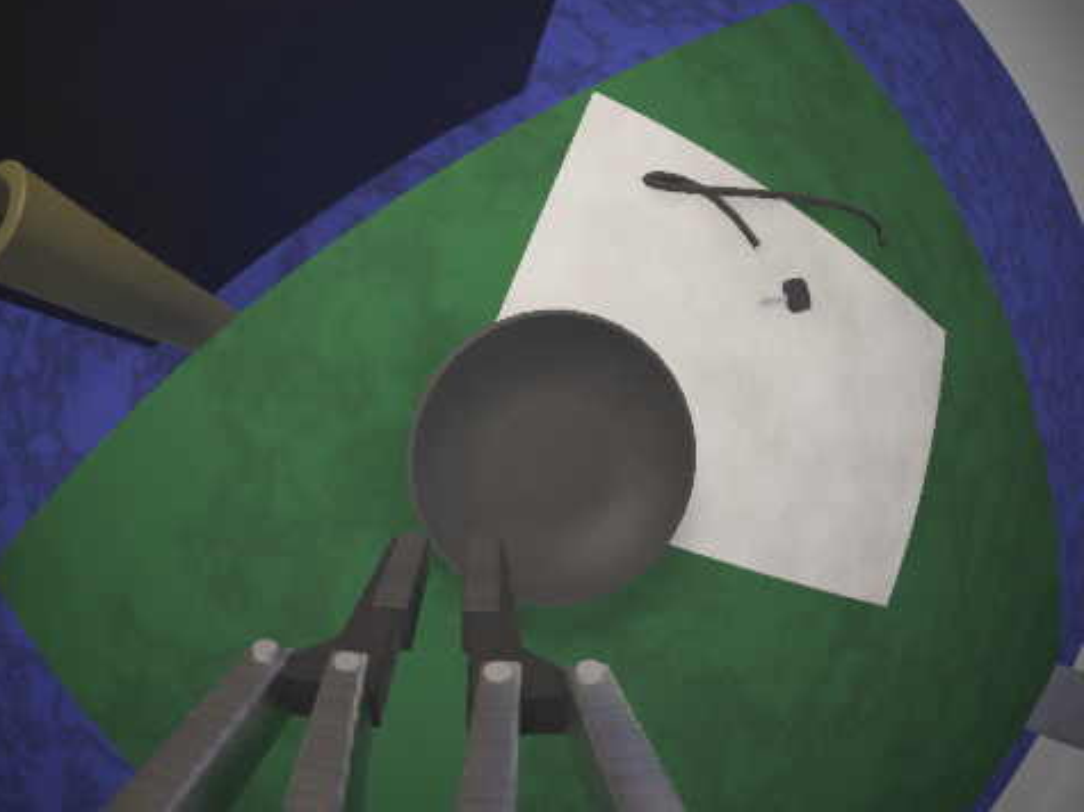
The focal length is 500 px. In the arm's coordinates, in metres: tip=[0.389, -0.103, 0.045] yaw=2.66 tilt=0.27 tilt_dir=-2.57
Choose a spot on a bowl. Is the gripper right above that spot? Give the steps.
Bowl: pixel (553, 455)
Going straight down, the gripper lands at: (435, 491)
Offset right in the picture ≈ 0.065 m
Offset up in the picture ≈ 0.020 m
Picture right, in the arm's axes = (cos(yaw), sin(yaw)) = (cos(2.66), sin(2.66)) = (-0.886, 0.463)
Picture up, in the arm's axes = (-sin(yaw), cos(yaw)) = (-0.463, -0.886)
Move = offset right · picture right + offset up · picture up = 0.065 · (-0.886, 0.463) + 0.020 · (-0.463, -0.886) = (-0.067, 0.012) m
Goal = tip + move = (0.389, -0.103) + (-0.067, 0.012) = (0.322, -0.091) m
Length of the move = √((-0.067)² + 0.012²) = 0.068 m
Lined up (within 0.02 m)? 0.068 ≥ 0.02, so no
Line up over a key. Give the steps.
Key: pixel (793, 295)
Going straight down, the gripper lands at: (435, 491)
Offset right in the picture ≈ 0.247 m
Offset up in the picture ≈ 0.129 m
Picture right, in the arm's axes = (cos(yaw), sin(yaw)) = (cos(2.66), sin(2.66)) = (-0.886, 0.463)
Picture up, in the arm's axes = (-sin(yaw), cos(yaw)) = (-0.463, -0.886)
Move = offset right · picture right + offset up · picture up = 0.247 · (-0.886, 0.463) + 0.129 · (-0.463, -0.886) = (-0.279, 0.000) m
Goal = tip + move = (0.389, -0.103) + (-0.279, 0.000) = (0.110, -0.103) m
Length of the move = √((-0.279)² + 0.000²) = 0.279 m
Lined up before the move (within 0.02 m)? 0.279 ≥ 0.02, so no
